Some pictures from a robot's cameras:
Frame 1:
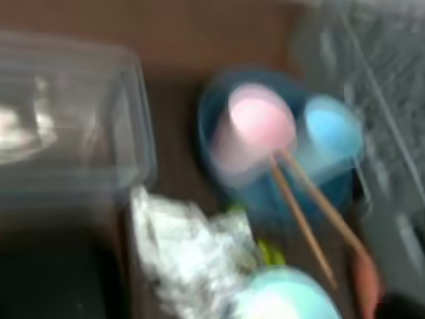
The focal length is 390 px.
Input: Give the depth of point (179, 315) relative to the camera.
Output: The z-distance from the camera to point (179, 315) is 36.4 cm.
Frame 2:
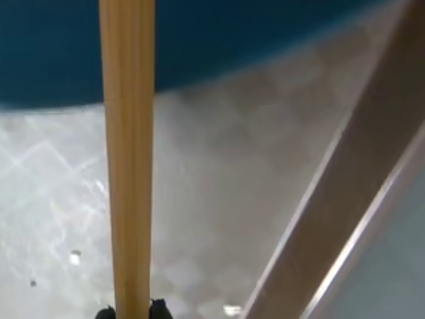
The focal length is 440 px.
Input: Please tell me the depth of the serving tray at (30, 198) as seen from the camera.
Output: From where the picture was taken, the serving tray at (30, 198) is about 13.3 cm away.
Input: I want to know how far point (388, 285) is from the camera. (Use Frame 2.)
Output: The photo places point (388, 285) at a depth of 14.3 cm.
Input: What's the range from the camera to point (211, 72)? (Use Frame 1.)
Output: Seen from the camera, point (211, 72) lies at a depth of 55.2 cm.
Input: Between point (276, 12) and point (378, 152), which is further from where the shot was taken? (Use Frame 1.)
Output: As for point (378, 152) and point (276, 12), the farther away is point (276, 12).
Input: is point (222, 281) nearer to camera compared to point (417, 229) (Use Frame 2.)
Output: No
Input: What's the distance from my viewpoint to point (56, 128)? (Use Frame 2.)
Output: Seen from the camera, point (56, 128) lies at a depth of 12.3 cm.
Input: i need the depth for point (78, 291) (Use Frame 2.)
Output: Along the camera's viewing axis, point (78, 291) is 15.6 cm out.
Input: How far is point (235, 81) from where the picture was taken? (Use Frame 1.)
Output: The z-distance from the camera to point (235, 81) is 49.1 cm.
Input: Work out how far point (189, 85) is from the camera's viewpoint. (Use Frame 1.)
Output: The camera depth at point (189, 85) is 52.2 cm.
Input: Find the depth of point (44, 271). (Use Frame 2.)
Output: From where the picture was taken, point (44, 271) is about 14.9 cm away.
